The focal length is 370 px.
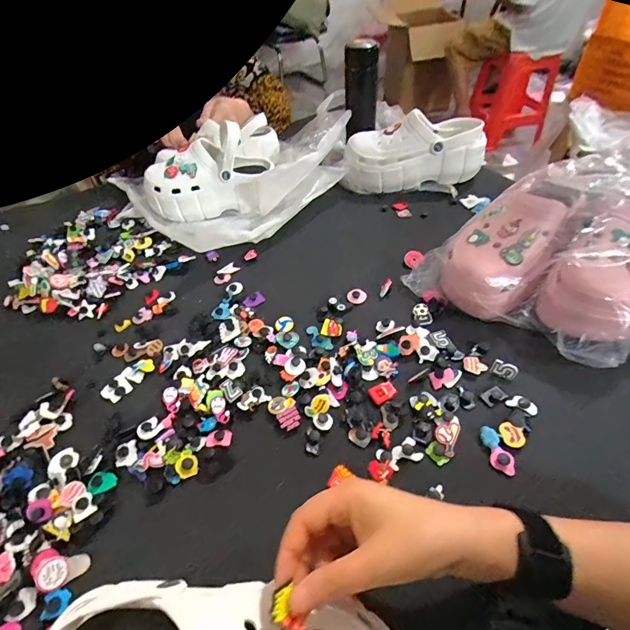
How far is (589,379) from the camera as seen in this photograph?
422 mm

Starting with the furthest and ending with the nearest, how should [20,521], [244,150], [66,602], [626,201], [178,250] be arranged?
[244,150]
[178,250]
[626,201]
[20,521]
[66,602]

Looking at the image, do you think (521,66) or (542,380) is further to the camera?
(521,66)

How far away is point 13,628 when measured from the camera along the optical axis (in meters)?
0.311

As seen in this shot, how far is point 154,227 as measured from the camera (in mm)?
650

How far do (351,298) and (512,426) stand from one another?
0.250 m

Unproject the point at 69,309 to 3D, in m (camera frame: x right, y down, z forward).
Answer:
(-0.360, -0.007, 0.546)

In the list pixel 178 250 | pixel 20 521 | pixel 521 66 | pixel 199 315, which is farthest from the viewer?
pixel 521 66

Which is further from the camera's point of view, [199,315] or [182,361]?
[199,315]

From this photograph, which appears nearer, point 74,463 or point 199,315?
point 74,463

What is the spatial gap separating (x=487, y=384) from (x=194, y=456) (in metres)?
0.335

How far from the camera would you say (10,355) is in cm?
51.5

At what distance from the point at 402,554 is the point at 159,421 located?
0.974ft

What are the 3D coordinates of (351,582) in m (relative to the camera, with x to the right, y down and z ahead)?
(0.022, 0.163, 0.226)

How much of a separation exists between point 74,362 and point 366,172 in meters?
0.559

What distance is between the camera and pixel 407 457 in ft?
1.232

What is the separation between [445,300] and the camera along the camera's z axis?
0.493 metres

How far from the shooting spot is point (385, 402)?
41.3 cm

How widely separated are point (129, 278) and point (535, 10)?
245.9 cm

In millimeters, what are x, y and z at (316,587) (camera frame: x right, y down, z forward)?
(1, 165, 225)

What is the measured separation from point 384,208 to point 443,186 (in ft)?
0.380

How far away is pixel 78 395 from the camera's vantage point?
45.6 cm

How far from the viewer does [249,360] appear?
0.472 meters
